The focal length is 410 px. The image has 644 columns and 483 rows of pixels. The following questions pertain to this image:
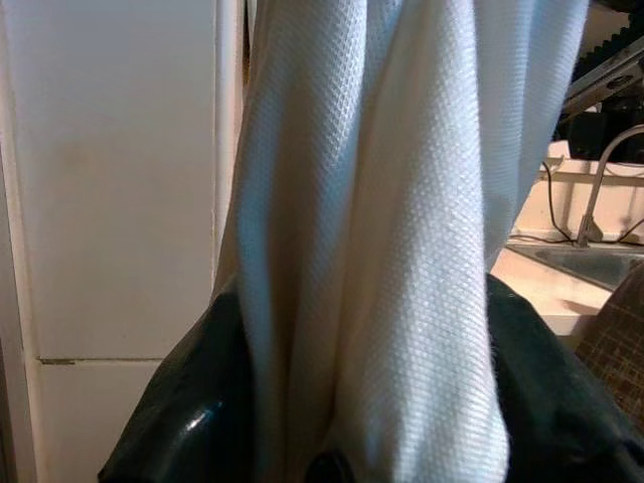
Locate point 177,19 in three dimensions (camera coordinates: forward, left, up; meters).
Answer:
(0.261, 0.096, 0.147)

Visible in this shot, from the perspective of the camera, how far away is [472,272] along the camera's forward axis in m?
0.057

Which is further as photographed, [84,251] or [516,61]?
[84,251]

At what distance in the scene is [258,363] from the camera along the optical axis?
2.52 inches

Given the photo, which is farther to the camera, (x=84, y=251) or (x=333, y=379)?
(x=84, y=251)

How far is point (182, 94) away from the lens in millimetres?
271

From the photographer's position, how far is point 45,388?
29.1 centimetres

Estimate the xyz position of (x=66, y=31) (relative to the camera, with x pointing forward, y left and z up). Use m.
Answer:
(0.255, 0.164, 0.136)

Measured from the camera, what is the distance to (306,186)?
6.1 cm

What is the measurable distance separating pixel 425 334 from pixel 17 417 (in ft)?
1.130

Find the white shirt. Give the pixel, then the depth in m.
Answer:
[403, 253], 0.055 m

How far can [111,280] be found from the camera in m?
0.286

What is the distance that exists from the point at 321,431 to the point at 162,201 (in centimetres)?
25.3

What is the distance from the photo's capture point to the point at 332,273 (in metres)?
0.060

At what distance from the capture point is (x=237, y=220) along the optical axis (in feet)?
0.214

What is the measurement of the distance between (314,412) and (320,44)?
5.4 cm

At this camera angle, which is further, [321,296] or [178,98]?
[178,98]

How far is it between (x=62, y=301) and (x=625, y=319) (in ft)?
2.071
